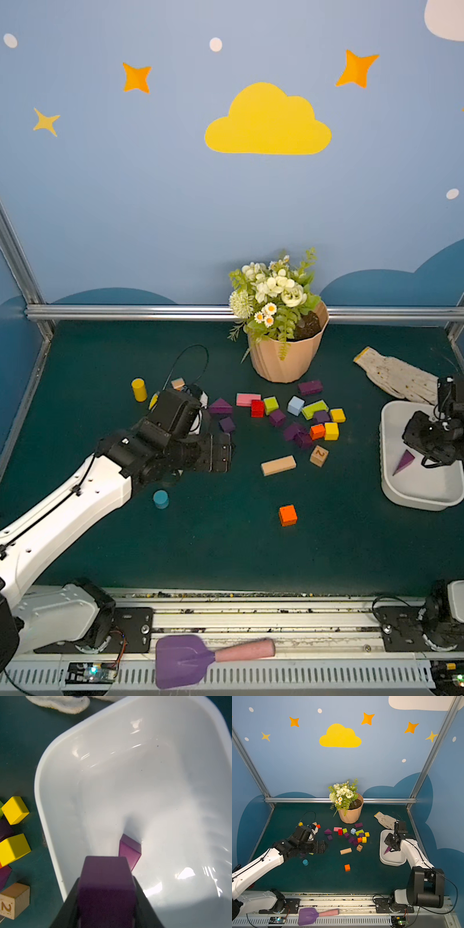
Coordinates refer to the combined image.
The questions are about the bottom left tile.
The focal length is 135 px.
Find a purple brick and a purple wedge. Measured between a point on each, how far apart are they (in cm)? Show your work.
Purple brick: pixel (104, 868), depth ≈ 8.2 cm
Purple wedge: pixel (129, 850), depth ≈ 14.2 cm
Gap across the image ≈ 2.8 cm
Depth gap = 14.2 − 8.2 = 6.0 cm
Total distance = √(gap across the image² + depth gap²) = √(2.8² + 6.0²) = 6.6 cm
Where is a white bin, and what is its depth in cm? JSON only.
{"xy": [43, 783], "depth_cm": 13.4}
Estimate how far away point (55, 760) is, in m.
0.137
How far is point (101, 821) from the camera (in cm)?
17.9
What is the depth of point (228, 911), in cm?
13.4
